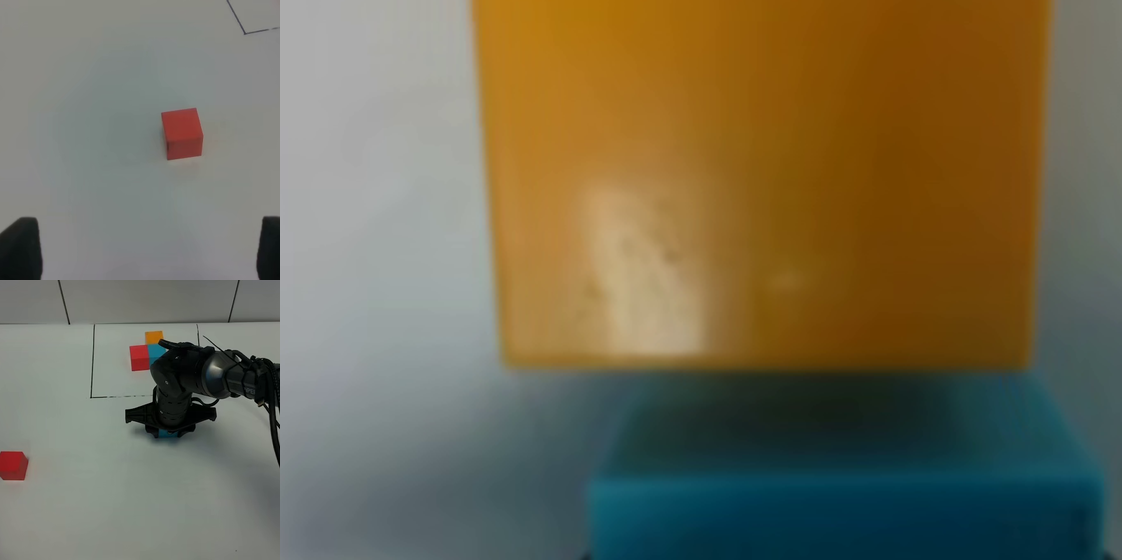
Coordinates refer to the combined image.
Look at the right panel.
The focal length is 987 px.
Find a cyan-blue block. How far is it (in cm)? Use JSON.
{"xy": [847, 559], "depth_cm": 8.1}
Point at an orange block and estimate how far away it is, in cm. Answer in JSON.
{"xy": [764, 136], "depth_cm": 7.3}
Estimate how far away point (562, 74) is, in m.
0.07
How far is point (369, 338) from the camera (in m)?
0.12
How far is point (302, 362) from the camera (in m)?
0.12
